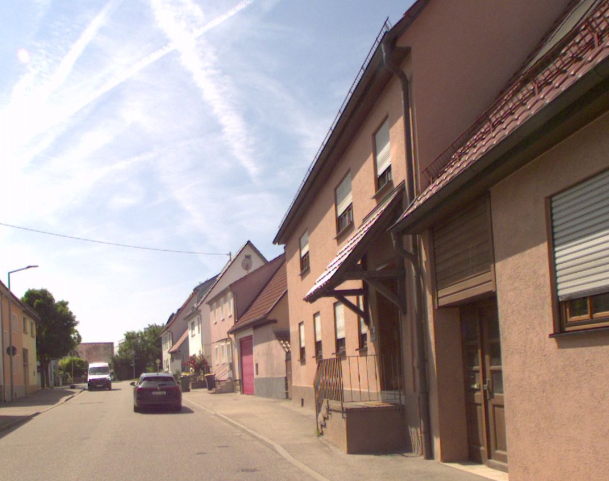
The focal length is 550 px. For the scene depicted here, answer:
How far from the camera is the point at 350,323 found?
1232 cm

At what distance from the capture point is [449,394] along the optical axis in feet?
26.7

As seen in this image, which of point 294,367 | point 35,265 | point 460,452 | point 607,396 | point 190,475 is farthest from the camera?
point 35,265

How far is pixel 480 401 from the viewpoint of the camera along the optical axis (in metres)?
7.77

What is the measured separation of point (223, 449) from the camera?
30.9 ft

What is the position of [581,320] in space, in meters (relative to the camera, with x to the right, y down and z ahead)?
(2.45, 0.77, 5.55)

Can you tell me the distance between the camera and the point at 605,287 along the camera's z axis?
5477 millimetres

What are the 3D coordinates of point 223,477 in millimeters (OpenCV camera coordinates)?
(-1034, 3021, 6719)

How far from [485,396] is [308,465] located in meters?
2.54

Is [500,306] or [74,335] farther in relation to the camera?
[74,335]

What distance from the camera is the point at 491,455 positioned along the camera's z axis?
7.46 metres

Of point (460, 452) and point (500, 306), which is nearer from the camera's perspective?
point (500, 306)

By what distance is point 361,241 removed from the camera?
917 centimetres

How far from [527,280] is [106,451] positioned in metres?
7.23

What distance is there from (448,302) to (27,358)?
3718 cm

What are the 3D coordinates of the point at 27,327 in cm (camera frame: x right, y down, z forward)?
(-2039, 594, 3736)

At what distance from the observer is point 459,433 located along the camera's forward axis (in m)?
8.02

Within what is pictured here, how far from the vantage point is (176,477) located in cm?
678

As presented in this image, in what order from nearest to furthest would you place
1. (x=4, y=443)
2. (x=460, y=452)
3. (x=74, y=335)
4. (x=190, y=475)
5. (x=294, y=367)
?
(x=190, y=475), (x=460, y=452), (x=4, y=443), (x=294, y=367), (x=74, y=335)

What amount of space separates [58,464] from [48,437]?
15.5 ft

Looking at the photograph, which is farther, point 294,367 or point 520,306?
point 294,367

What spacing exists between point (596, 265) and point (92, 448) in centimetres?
843

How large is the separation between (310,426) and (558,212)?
768cm
